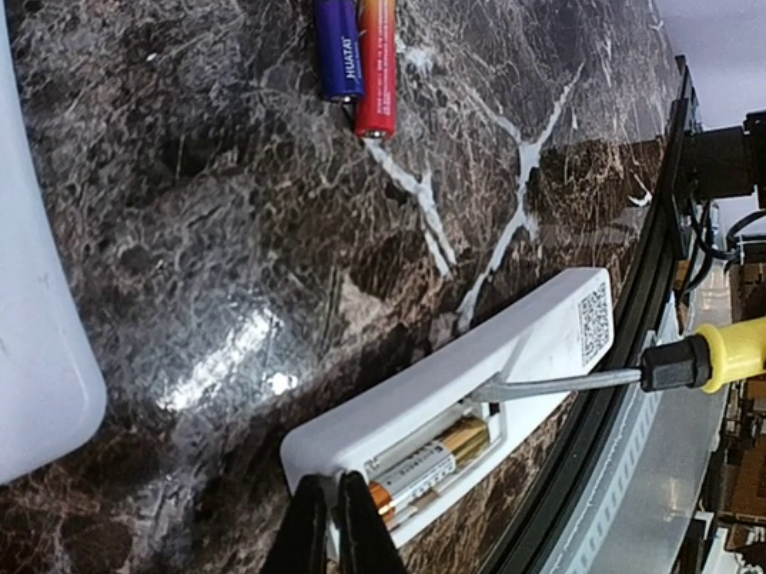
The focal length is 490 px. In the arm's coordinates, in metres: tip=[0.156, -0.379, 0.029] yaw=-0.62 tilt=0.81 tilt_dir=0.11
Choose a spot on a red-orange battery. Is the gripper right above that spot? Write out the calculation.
Red-orange battery: pixel (377, 110)
Spot straight below the gripper: (284, 467)
Error right in the picture: about 0.022 m
Error up in the picture: about 0.087 m
Picture right, in the arm's axes = (cos(yaw), sin(yaw)) = (cos(-0.62), sin(-0.62)) = (0.814, -0.581)
Picture up, in the arm's axes = (-sin(yaw), cos(yaw)) = (0.581, 0.814)
Move = error right * picture right + error up * picture up = 0.022 * (0.814, -0.581) + 0.087 * (0.581, 0.814) = (0.068, 0.058) m
Goal = tip + move = (0.156, -0.379) + (0.068, 0.058) = (0.224, -0.321) m
Length of the move = sqrt(0.068^2 + 0.058^2) = 0.089 m
Lined up (within 0.02 m)? 0.089 >= 0.02, so no
